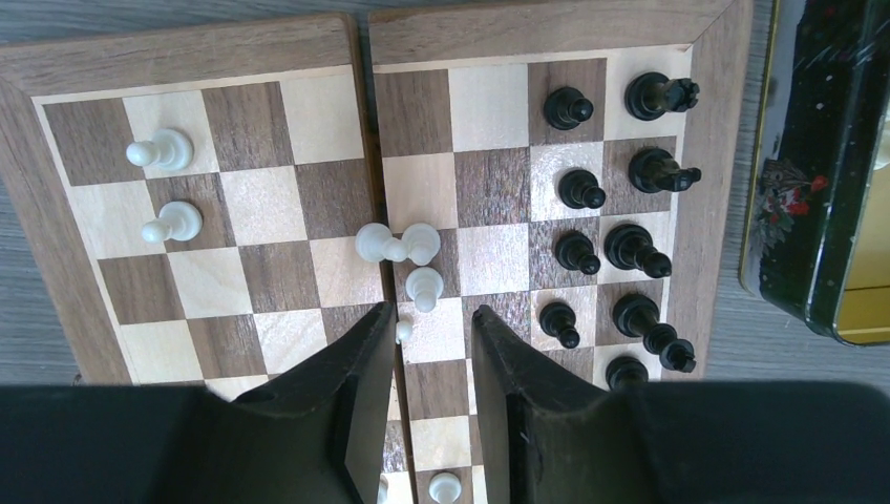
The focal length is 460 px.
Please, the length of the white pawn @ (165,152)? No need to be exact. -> 2 centimetres
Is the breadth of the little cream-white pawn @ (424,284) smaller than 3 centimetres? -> yes
